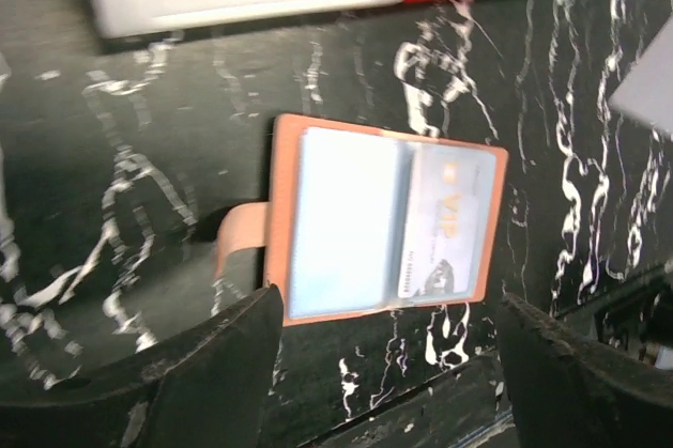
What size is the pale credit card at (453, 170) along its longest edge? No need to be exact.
0.09 m
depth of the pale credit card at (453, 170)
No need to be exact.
0.27 m
